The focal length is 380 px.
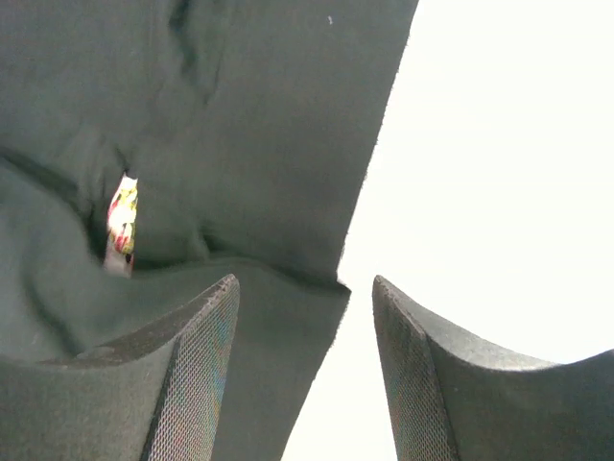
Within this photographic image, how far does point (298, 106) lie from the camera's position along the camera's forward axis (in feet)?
0.718

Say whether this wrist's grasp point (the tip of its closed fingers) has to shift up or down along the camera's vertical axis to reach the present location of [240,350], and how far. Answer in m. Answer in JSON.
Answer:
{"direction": "down", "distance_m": 0.057}

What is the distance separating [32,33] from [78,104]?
4.9cm

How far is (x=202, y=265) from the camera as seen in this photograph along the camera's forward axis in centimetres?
24.0

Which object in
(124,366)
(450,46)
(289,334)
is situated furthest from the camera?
(289,334)

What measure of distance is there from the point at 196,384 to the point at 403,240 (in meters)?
0.160

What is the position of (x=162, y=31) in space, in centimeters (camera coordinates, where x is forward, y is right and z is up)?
(22.0, -8.5, 12.0)

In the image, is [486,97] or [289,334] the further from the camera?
[289,334]

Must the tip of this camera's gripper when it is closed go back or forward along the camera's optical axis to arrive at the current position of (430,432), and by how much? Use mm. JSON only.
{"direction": "back", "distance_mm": 72}

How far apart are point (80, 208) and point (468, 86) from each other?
0.249 metres

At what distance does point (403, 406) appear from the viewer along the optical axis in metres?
0.099

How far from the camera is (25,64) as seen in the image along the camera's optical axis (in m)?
0.233

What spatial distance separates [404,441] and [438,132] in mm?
168

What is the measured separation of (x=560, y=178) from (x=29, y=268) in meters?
0.342

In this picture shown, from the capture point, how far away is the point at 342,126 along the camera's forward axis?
0.715 feet

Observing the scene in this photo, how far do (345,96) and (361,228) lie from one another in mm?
77

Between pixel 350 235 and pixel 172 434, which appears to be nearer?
pixel 172 434

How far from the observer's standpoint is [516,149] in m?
0.210

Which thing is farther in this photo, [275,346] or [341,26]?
[275,346]

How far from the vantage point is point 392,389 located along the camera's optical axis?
0.364 feet

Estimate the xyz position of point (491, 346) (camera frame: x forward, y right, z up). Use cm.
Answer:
(8.1, 4.0, -2.4)

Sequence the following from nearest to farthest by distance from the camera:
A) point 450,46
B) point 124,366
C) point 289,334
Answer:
1. point 124,366
2. point 450,46
3. point 289,334

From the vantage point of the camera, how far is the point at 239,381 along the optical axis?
0.253 m

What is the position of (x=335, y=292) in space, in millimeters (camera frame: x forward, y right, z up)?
(235, 17, -36)

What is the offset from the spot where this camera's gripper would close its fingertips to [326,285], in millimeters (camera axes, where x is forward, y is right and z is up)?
(85, 13, -12)

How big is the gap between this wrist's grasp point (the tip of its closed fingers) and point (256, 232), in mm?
92

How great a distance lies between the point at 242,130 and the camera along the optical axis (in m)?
0.225
